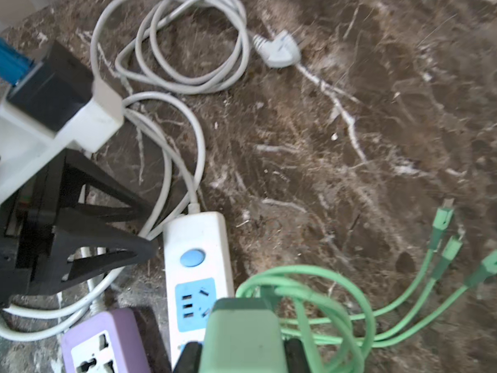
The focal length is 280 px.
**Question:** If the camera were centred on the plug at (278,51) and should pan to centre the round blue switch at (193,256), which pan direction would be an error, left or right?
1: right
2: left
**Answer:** 1

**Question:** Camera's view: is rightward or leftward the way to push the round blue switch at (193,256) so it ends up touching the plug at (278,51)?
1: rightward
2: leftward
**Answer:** 1

